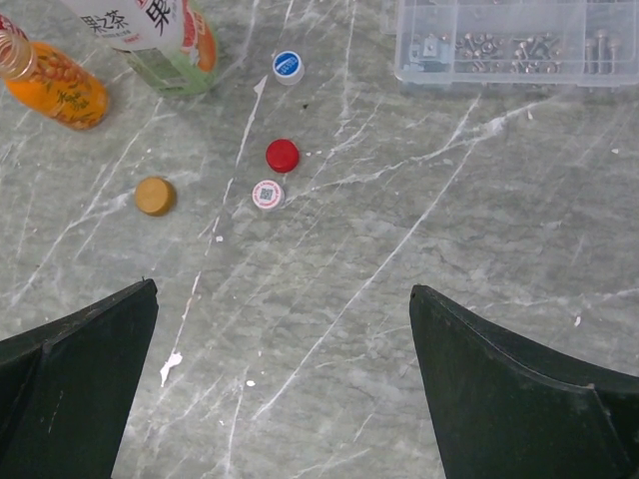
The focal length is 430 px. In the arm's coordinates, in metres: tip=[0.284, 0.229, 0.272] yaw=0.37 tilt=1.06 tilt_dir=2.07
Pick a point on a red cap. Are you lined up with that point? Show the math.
Red cap: pixel (282, 152)
Spot straight below the gripper: (355, 306)
Gap right in the image ≈ -0.067 m
Gap up in the image ≈ 0.149 m
Image right, in the arm's axes = (cos(yaw), sin(yaw)) = (cos(0.37), sin(0.37)) = (0.932, 0.362)
Image up, in the arm's axes = (-sin(yaw), cos(yaw)) = (-0.362, 0.932)
Move = gap right * image right + gap up * image up = -0.067 * (0.932, 0.362) + 0.149 * (-0.362, 0.932) = (-0.116, 0.115) m
Goal = tip + move = (0.284, 0.229) + (-0.116, 0.115) = (0.168, 0.344) m
Distance to move = sqrt((-0.116)^2 + 0.115^2) = 0.163 m
Lined up (within 0.02 m)? 0.163 >= 0.02, so no
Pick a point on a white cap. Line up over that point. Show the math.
White cap: pixel (288, 67)
Spot straight below the gripper: (355, 306)
Gap right in the image ≈ -0.060 m
Gap up in the image ≈ 0.236 m
Image right, in the arm's axes = (cos(yaw), sin(yaw)) = (cos(0.37), sin(0.37)) = (0.932, 0.362)
Image up, in the arm's axes = (-sin(yaw), cos(yaw)) = (-0.362, 0.932)
Move = gap right * image right + gap up * image up = -0.060 * (0.932, 0.362) + 0.236 * (-0.362, 0.932) = (-0.141, 0.198) m
Goal = tip + move = (0.284, 0.229) + (-0.141, 0.198) = (0.143, 0.427) m
Distance to move = sqrt((-0.141)^2 + 0.198^2) = 0.243 m
Lined up already (within 0.02 m)? 0.243 >= 0.02, so no
